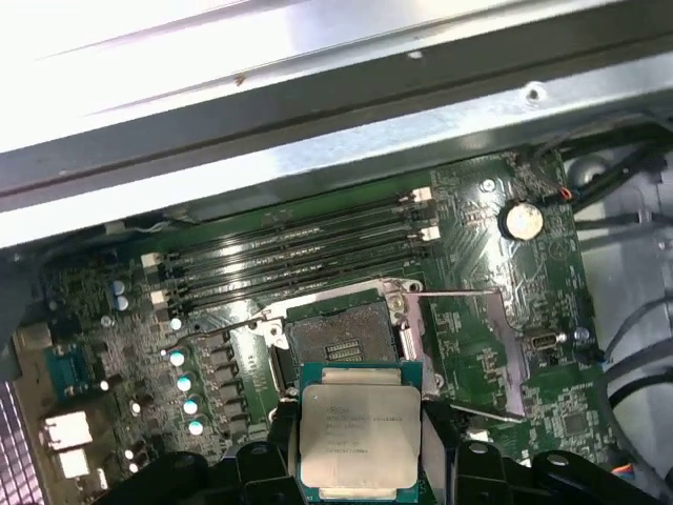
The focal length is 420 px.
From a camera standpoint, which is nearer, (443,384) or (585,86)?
(585,86)

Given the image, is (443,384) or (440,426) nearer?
(440,426)

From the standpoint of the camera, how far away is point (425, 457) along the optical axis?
0.142m

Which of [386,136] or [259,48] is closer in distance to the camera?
[386,136]

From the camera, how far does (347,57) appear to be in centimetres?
25.4

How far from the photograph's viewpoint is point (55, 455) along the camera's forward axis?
0.218 m

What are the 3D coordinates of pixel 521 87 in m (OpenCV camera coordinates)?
(0.038, -0.035, 0.084)

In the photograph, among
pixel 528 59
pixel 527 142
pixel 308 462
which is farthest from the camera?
pixel 527 142

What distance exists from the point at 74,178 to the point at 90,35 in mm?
219

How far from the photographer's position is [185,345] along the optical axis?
0.242 m

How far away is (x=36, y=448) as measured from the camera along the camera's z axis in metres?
0.212

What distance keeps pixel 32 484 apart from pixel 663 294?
36.5 centimetres

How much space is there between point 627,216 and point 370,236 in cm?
15.8

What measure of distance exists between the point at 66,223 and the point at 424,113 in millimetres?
78

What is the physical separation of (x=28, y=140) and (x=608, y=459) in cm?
39.7

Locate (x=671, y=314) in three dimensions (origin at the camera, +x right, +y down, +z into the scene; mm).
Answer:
(207, 34, 253)

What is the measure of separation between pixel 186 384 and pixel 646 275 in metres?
0.280

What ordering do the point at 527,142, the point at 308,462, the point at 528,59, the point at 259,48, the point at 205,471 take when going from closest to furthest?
the point at 528,59 < the point at 205,471 < the point at 308,462 < the point at 527,142 < the point at 259,48

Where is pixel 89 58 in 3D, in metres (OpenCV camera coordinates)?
(-0.148, -0.121, 0.249)

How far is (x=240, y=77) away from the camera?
0.830 feet

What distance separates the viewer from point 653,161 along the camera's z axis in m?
0.244

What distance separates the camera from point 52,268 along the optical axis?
0.240 meters

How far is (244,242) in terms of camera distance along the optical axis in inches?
9.30
